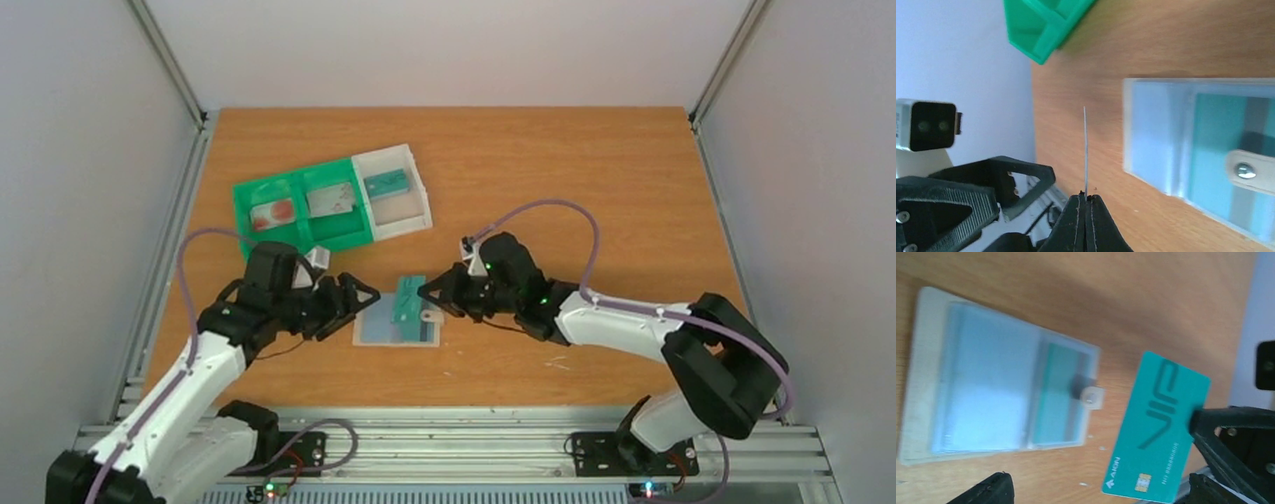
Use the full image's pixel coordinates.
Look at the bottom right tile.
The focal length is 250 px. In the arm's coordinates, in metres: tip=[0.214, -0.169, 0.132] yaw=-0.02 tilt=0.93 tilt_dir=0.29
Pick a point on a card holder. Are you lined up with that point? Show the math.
Card holder: pixel (998, 381)
Spot straight below the gripper: (967, 426)
Error right in the image ≈ 0.022 m
Error up in the image ≈ 0.028 m
Image right, in the arm's axes = (cos(yaw), sin(yaw)) = (cos(-0.02), sin(-0.02)) = (1.000, -0.020)
Image up, in the arm's axes = (-sin(yaw), cos(yaw)) = (0.020, 1.000)
Move = error right × image right + error up × image up = 0.022 × (1.000, -0.020) + 0.028 × (0.020, 1.000) = (0.023, 0.028) m
Goal = tip + move = (0.214, -0.169) + (0.023, 0.028) = (0.237, -0.141) m
Distance to move = √(0.023² + 0.028²) = 0.036 m
Lined up (within 0.02 m)? 0.036 ≥ 0.02, so no
